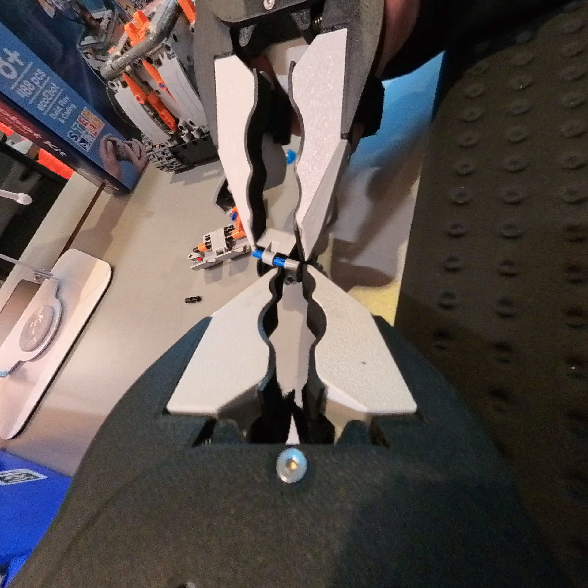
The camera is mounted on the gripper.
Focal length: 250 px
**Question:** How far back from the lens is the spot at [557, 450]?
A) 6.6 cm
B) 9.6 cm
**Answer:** B

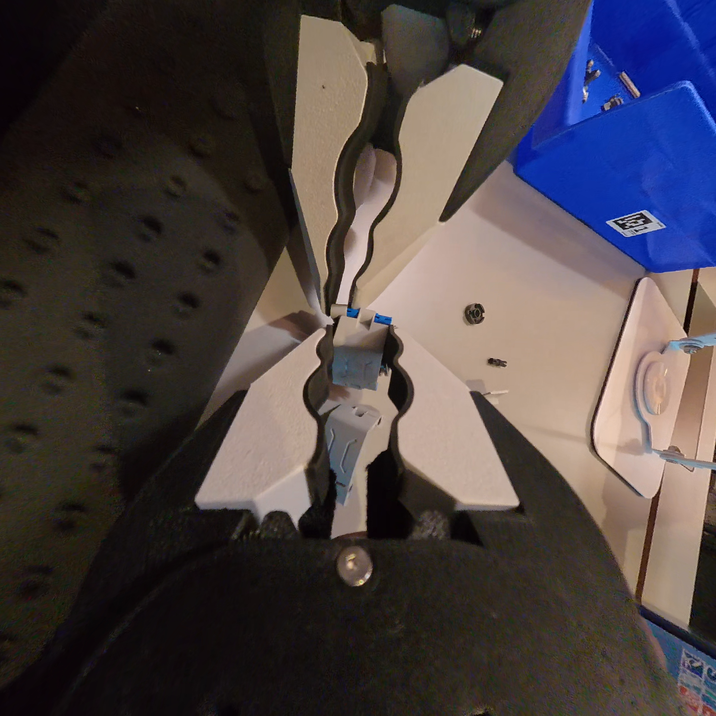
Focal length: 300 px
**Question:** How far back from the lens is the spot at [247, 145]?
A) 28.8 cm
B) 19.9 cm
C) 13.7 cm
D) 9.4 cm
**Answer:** C

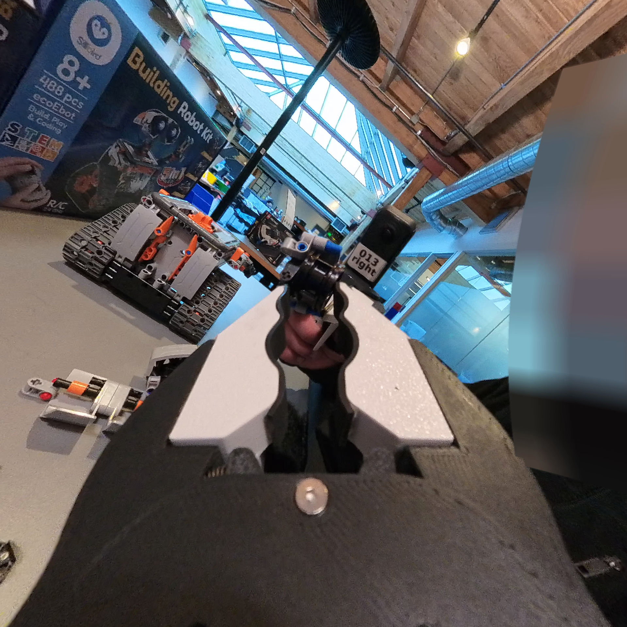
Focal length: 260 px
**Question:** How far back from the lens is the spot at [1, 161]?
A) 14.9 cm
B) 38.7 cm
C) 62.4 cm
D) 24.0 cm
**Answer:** D

